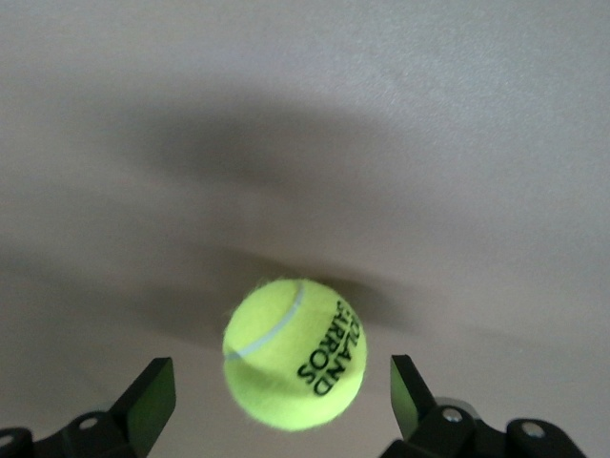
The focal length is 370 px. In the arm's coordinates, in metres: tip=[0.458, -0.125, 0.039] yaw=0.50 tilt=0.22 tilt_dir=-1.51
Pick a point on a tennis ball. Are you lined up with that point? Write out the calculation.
Tennis ball: at (295, 341)
Where the gripper would land: (283, 364)
Gap right in the picture: about 0.008 m
Gap up in the picture: about 0.021 m
Picture right, in the arm's axes = (cos(yaw), sin(yaw)) = (cos(0.50), sin(0.50)) = (0.878, 0.479)
Picture up, in the arm's axes = (-sin(yaw), cos(yaw)) = (-0.479, 0.878)
Move = gap right * picture right + gap up * picture up = 0.008 * (0.878, 0.479) + 0.021 * (-0.479, 0.878) = (-0.003, 0.022) m
New position = tip + move = (0.458, -0.125) + (-0.003, 0.022) = (0.455, -0.103) m
Distance to move = sqrt((-0.003)^2 + 0.022^2) = 0.022 m
Lined up (within 0.02 m)? 0.022 >= 0.02, so no
